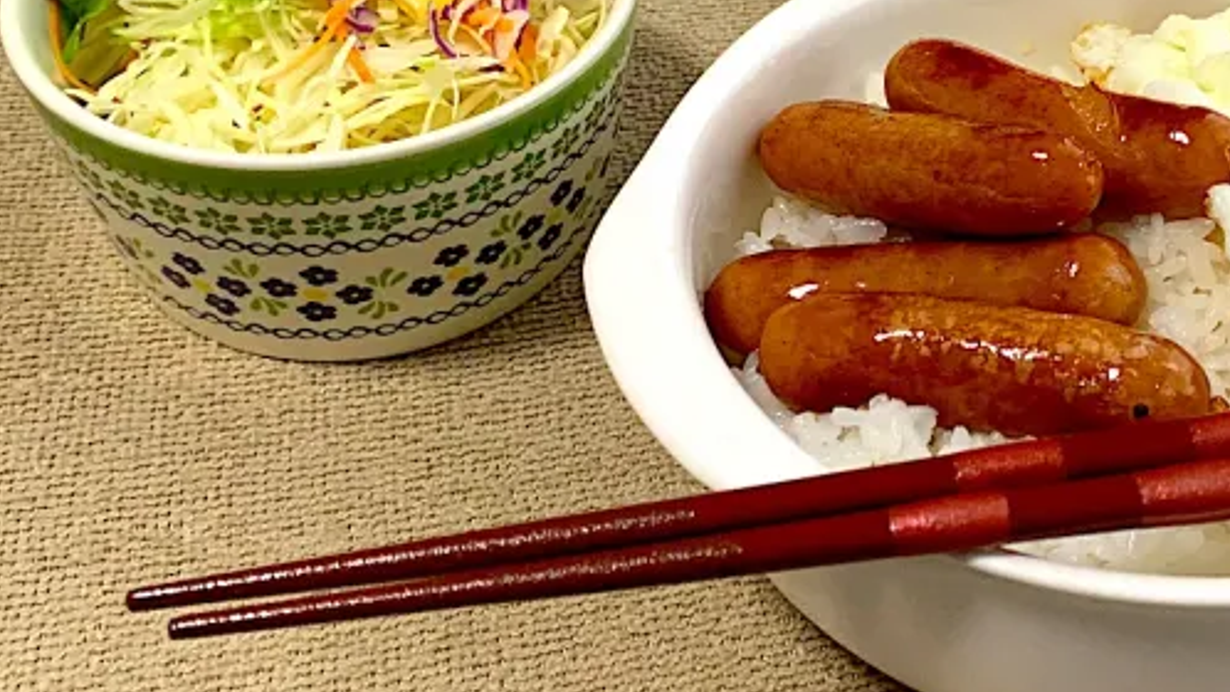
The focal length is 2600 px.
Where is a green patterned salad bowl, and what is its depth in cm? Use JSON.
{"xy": [366, 201], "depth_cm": 38.4}
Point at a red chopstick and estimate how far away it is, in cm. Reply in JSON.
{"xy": [1157, 500], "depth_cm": 33.6}
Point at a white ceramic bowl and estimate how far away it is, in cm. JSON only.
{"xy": [1016, 596], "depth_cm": 33.9}
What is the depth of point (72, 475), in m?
0.395
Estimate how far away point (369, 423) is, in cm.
40.8
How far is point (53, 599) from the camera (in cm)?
37.8
